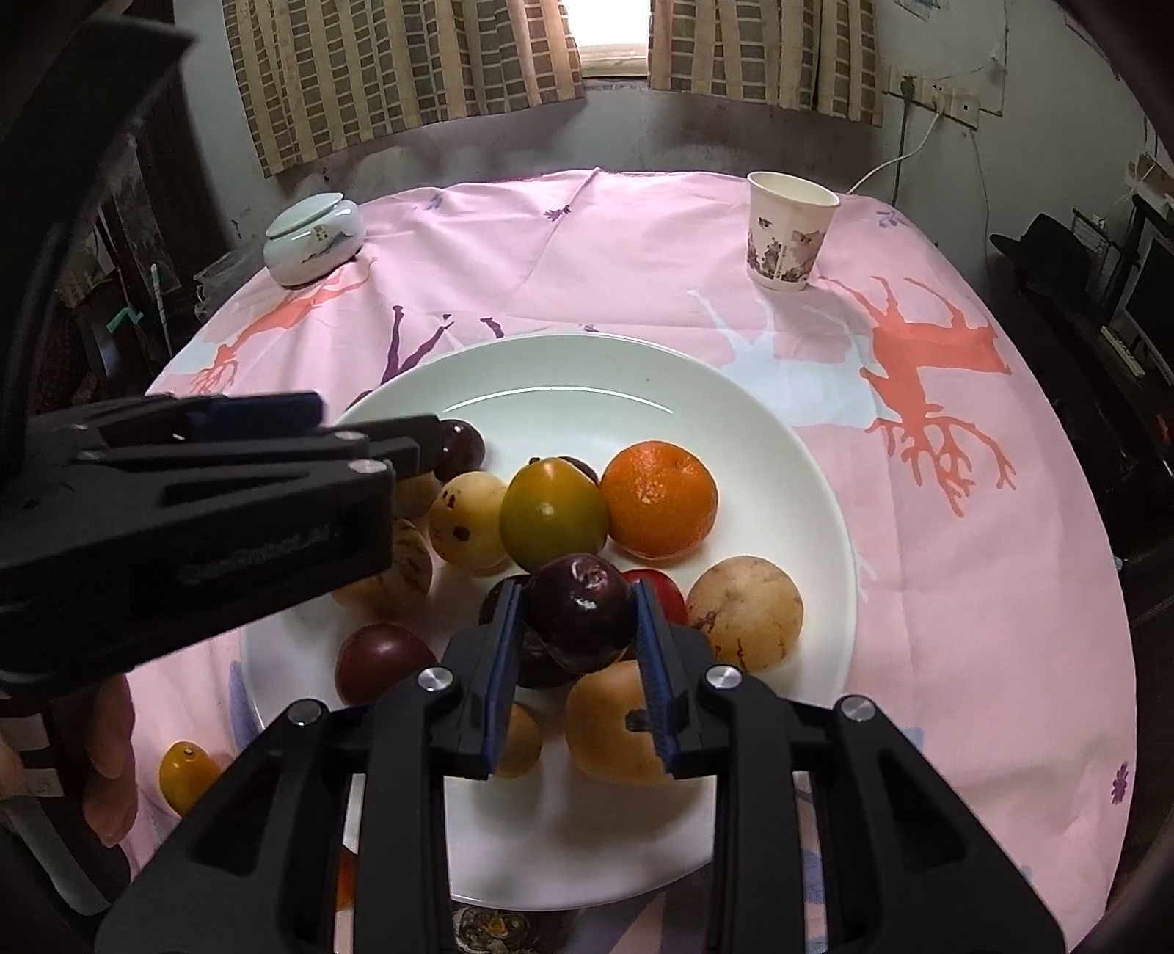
the dark round fruit at (577,601) real width: 26 millimetres.
